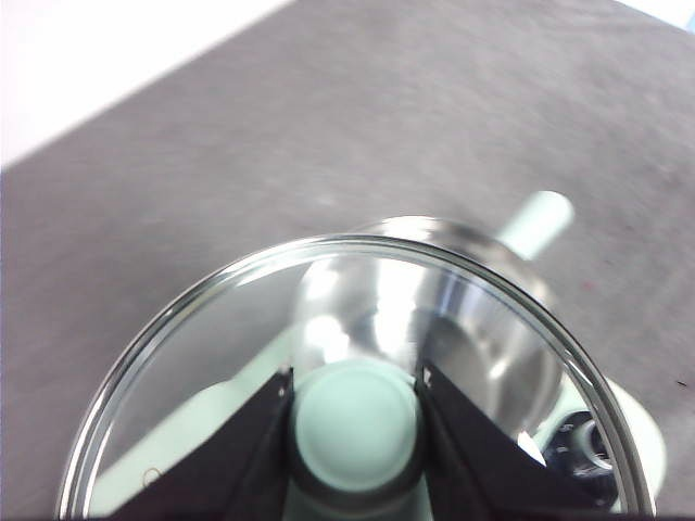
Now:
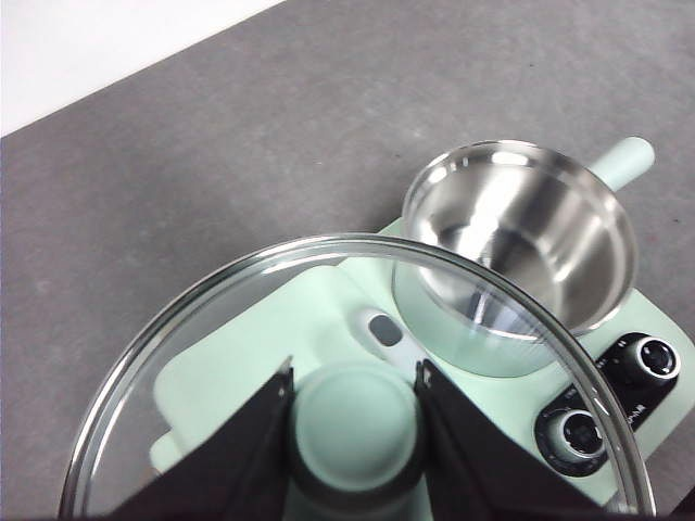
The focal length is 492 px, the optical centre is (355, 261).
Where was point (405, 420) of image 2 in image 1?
moved
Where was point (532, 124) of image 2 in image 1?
[446, 175]
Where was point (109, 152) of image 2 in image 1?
out of view
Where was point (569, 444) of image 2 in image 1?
out of view
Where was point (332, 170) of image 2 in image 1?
[234, 254]
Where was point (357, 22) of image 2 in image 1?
[251, 85]
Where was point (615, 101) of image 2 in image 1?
[527, 141]
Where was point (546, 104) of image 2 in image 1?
[458, 153]
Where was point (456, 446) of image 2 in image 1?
on the gripper
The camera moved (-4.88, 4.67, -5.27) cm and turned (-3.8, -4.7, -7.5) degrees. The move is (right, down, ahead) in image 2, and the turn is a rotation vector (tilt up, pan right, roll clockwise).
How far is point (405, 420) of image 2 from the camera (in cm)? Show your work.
Same point in image 1: it moved, so can't triangulate
Estimated depth ≈ 10.2 cm
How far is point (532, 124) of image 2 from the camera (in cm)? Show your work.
Same point in image 1: (446, 175)
Lens distortion: small
Corrected for the turn = (446, 175) rotated by (3.8, 4.7, 7.5) degrees = (503, 155)
Disparity in y = 155 − 124 = 31 px
Pixels from centre = 155 − 261 = -106 px
Depth = (focal length × move down − pixels from centre × move ahead) / disparity = (492 × 4.67 − (-106) × (-5.27)) / 31 = (2297.64 − 558.62) / 31 = 1739.02 / 31 = 56.1 cm
